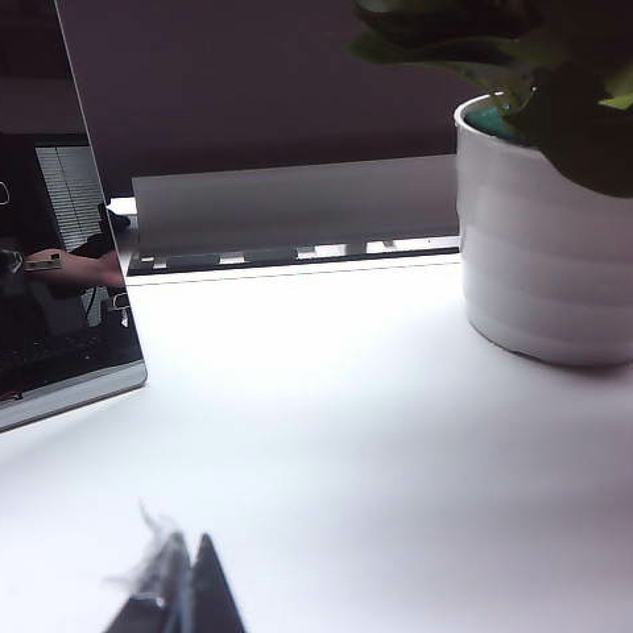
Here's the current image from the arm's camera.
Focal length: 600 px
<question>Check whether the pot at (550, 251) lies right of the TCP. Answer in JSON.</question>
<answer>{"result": true}</answer>
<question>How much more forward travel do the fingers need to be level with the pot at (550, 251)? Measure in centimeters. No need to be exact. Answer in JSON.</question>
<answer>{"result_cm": 23}</answer>
